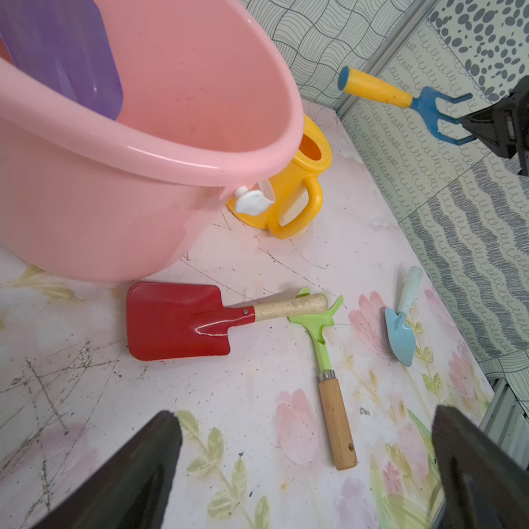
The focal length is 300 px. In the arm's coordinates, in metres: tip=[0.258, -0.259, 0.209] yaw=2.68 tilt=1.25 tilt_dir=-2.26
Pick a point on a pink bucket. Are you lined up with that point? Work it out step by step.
Pink bucket: at (98, 195)
Where the gripper would land if lowered vertically: (157, 484)
Error right in the image: about -0.093 m
Error up in the image: about 0.095 m
Image right, in the arm's axes = (cos(yaw), sin(yaw)) = (cos(2.68), sin(2.68)) = (-0.895, 0.445)
Image up, in the arm's axes = (-sin(yaw), cos(yaw)) = (-0.445, -0.895)
Move = error right * image right + error up * image up = -0.093 * (-0.895, 0.445) + 0.095 * (-0.445, -0.895) = (0.041, -0.126) m
Goal = tip + move = (0.258, -0.259) + (0.041, -0.126) = (0.299, -0.385) m
Length of the move = sqrt(0.041^2 + (-0.126)^2) = 0.133 m
Lined up (within 0.02 m)? 0.133 >= 0.02, so no
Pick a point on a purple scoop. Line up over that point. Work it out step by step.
Purple scoop: at (52, 31)
Where the gripper would land if lowered vertically: (157, 484)
Error right in the image: about -0.173 m
Error up in the image: about 0.224 m
Image right, in the arm's axes = (cos(yaw), sin(yaw)) = (cos(2.68), sin(2.68)) = (-0.895, 0.445)
Image up, in the arm's axes = (-sin(yaw), cos(yaw)) = (-0.445, -0.895)
Move = error right * image right + error up * image up = -0.173 * (-0.895, 0.445) + 0.224 * (-0.445, -0.895) = (0.055, -0.277) m
Goal = tip + move = (0.258, -0.259) + (0.055, -0.277) = (0.313, -0.536) m
Length of the move = sqrt(0.055^2 + (-0.277)^2) = 0.282 m
Lined up before moving (within 0.02 m)? 0.282 >= 0.02, so no
